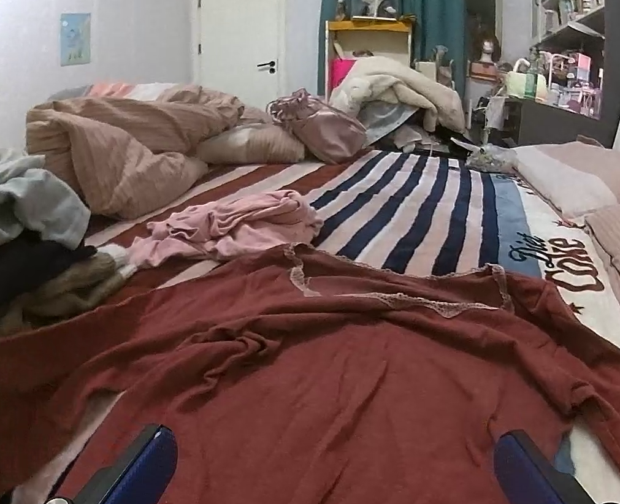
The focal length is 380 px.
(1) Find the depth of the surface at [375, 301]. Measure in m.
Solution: Roughly 0.37m.
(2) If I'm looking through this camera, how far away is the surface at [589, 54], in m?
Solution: Roughly 1.46m.
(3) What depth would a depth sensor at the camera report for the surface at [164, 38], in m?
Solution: Roughly 2.88m.
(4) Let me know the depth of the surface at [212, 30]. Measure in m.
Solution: Roughly 3.11m.
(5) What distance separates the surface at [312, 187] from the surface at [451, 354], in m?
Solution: Roughly 0.63m.
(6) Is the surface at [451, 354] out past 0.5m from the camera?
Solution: No.
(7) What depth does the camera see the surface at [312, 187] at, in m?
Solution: Roughly 0.89m.
